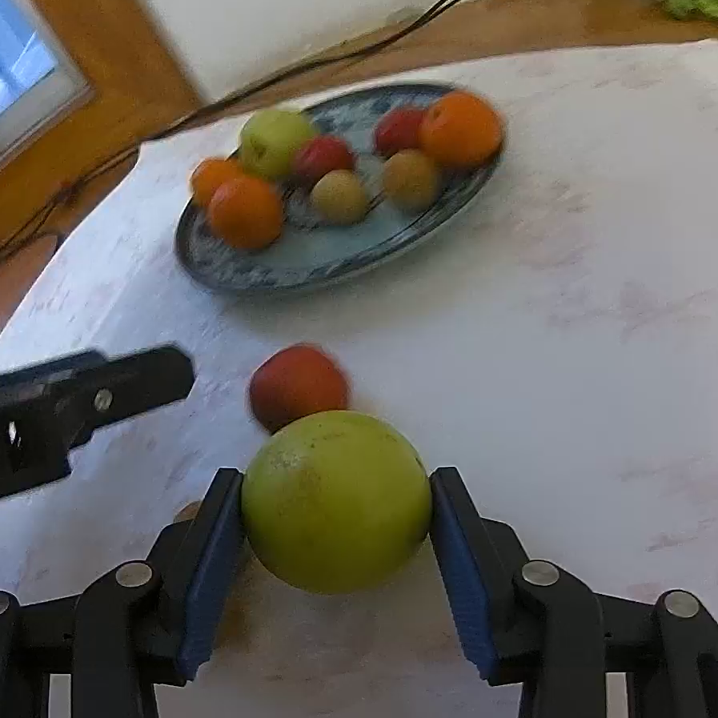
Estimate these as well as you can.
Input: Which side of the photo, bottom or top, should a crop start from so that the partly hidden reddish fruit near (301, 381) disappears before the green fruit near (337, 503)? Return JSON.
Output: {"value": "top"}
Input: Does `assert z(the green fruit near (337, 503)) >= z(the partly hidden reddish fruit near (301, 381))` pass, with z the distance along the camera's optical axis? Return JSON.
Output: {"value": "no"}
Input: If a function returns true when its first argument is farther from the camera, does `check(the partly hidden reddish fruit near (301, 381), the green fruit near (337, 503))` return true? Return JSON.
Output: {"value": "yes"}
